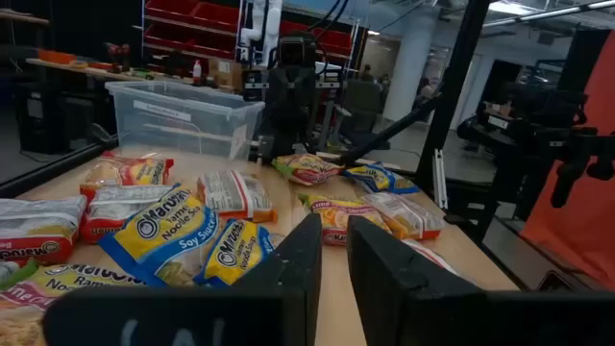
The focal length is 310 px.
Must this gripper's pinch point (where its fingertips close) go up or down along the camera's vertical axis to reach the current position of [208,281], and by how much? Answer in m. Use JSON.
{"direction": "down", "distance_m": 0.083}

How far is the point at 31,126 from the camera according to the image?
262.6 centimetres

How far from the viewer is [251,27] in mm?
2595

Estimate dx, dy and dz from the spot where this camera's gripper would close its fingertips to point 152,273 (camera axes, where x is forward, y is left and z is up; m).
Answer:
(0.182, 0.158, -0.072)

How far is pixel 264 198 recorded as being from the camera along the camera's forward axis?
1.691ft

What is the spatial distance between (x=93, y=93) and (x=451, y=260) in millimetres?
3160

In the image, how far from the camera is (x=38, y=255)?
0.305 m

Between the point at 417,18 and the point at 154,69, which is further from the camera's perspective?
the point at 417,18

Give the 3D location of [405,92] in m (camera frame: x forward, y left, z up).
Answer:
(5.331, -1.638, 1.435)

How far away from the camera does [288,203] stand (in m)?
0.578

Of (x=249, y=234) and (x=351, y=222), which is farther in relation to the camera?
(x=249, y=234)

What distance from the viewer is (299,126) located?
737mm

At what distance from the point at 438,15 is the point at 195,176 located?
226.99 inches

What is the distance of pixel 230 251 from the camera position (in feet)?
1.084

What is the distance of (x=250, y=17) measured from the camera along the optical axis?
2606 mm

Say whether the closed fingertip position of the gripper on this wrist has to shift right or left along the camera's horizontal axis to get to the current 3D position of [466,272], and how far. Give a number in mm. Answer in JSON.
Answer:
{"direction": "right", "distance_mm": 227}

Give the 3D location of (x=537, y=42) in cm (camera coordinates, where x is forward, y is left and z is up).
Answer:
(504.6, -373.9, 219.0)

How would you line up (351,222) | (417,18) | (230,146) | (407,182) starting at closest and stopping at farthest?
(351,222)
(230,146)
(407,182)
(417,18)

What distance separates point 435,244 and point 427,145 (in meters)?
0.330

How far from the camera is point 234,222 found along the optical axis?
1.264ft

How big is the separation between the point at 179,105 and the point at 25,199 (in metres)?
0.248

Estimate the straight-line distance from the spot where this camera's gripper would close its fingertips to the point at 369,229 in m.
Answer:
0.021

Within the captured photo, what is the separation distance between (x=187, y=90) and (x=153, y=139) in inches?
6.81

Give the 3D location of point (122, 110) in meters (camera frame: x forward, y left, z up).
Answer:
(0.528, 0.320, 0.113)

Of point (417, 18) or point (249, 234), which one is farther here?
point (417, 18)

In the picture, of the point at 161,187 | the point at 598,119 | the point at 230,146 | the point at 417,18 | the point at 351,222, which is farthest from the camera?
the point at 417,18

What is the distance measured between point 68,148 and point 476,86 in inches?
229.92
